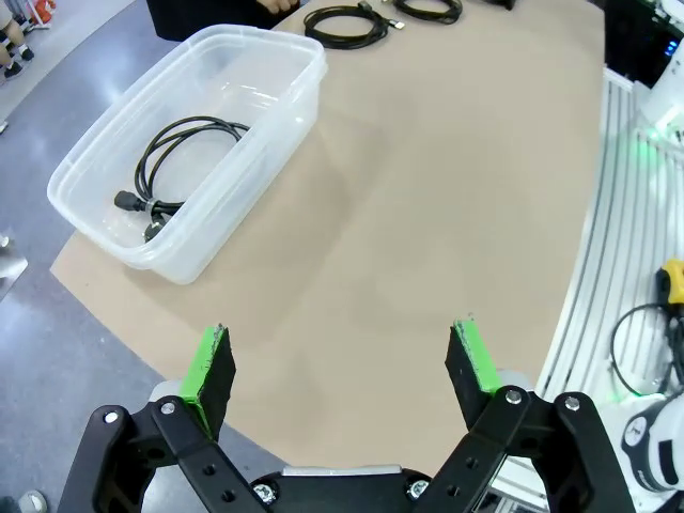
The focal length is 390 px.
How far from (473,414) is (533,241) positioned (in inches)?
14.76

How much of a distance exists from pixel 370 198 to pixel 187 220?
8.64 inches

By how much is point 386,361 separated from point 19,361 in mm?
1783

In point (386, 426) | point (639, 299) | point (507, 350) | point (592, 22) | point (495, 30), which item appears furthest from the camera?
point (592, 22)

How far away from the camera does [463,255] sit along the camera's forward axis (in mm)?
419

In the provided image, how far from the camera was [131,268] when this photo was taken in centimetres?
42.6

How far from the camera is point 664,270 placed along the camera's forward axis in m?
0.521

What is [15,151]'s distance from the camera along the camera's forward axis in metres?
1.834

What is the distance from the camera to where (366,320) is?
0.392m

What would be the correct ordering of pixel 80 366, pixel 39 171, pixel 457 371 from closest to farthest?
pixel 457 371
pixel 80 366
pixel 39 171

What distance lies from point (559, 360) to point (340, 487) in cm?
54.8

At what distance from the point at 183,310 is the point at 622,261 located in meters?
0.696

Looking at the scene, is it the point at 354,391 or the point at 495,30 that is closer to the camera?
the point at 354,391

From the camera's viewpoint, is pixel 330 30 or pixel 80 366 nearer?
pixel 330 30

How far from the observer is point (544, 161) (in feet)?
1.555

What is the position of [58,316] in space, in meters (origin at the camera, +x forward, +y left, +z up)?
(1.366, 1.232, -0.237)

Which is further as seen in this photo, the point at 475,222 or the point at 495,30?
the point at 495,30

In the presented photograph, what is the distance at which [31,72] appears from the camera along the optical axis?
2.185 metres

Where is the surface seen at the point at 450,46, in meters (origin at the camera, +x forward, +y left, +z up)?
(0.586, -0.191, 0.377)

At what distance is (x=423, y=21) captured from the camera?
622mm

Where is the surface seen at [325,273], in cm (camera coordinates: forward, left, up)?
(41.5, 1.6, -1.1)

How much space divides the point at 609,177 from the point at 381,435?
0.672 meters

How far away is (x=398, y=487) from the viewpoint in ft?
0.242
